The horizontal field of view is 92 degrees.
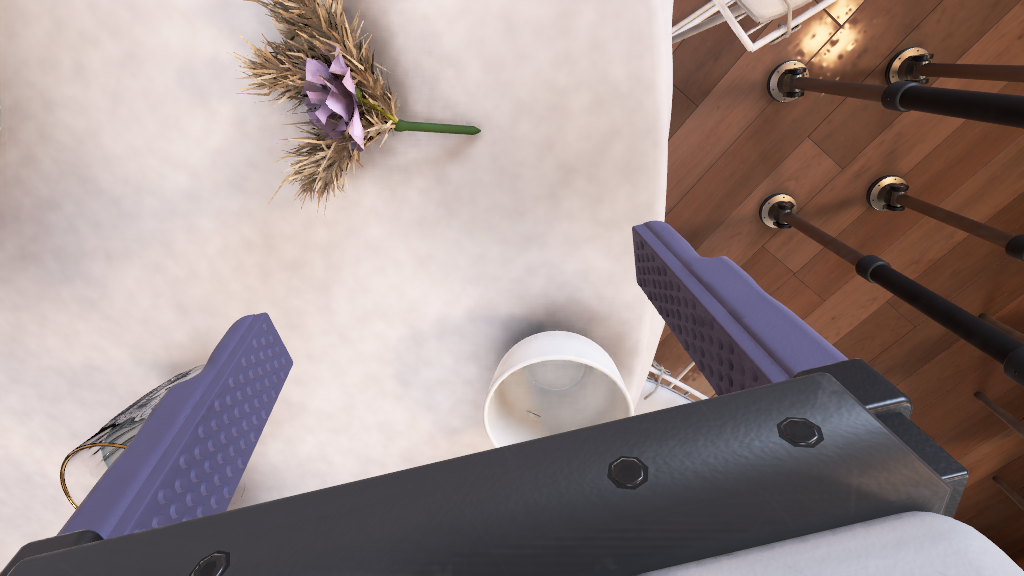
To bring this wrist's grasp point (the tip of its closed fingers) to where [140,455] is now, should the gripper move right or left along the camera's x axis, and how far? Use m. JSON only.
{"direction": "left", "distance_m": 0.057}

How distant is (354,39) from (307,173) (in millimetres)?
68

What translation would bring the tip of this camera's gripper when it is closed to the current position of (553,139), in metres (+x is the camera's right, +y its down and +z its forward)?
(0.040, -0.087, 0.129)

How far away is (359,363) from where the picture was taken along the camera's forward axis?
1.166 ft

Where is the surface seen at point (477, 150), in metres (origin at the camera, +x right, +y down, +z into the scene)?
(-0.020, -0.080, 0.286)

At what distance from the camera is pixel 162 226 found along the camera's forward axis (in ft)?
1.045

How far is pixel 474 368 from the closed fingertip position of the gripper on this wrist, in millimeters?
207

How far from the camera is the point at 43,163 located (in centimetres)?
30.5

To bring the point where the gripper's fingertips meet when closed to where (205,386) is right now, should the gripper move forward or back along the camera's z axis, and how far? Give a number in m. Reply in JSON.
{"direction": "back", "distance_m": 0.035}

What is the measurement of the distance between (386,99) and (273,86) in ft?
0.178

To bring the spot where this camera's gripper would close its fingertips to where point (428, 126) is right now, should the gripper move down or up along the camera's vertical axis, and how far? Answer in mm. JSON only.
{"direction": "up", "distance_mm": 90}

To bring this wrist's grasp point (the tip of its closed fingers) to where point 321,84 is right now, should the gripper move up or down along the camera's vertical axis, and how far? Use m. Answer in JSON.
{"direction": "up", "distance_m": 0.095}

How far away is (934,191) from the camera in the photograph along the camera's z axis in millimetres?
1341

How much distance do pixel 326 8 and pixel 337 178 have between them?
0.242 feet

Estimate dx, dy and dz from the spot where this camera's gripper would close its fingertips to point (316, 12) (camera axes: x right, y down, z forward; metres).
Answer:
(-0.067, -0.120, 0.059)

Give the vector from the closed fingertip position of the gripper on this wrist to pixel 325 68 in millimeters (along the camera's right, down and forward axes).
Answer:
(-67, -101, 71)

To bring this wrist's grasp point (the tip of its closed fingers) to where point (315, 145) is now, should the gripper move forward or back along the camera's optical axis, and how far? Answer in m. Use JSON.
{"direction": "forward", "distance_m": 0.086}

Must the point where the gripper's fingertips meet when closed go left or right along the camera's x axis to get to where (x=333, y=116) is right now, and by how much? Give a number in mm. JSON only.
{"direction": "left", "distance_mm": 67}

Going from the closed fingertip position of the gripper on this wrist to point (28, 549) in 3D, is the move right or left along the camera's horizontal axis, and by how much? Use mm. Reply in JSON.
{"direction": "left", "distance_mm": 61}

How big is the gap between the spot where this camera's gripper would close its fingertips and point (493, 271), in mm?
167
